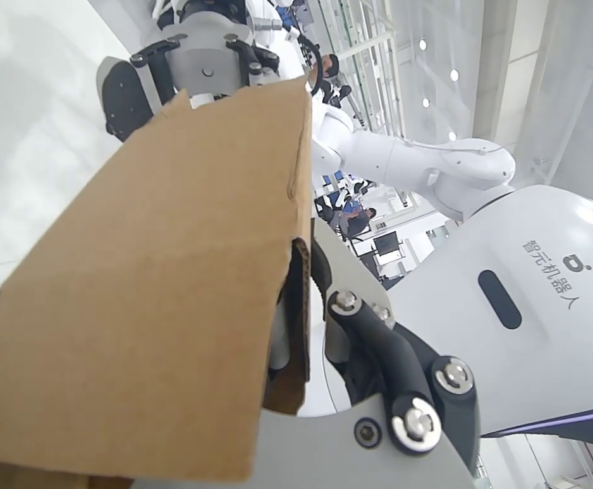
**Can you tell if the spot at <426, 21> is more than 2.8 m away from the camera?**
Yes

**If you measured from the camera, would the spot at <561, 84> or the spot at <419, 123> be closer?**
The spot at <561, 84>

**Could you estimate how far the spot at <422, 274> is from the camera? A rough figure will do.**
Approx. 0.4 m

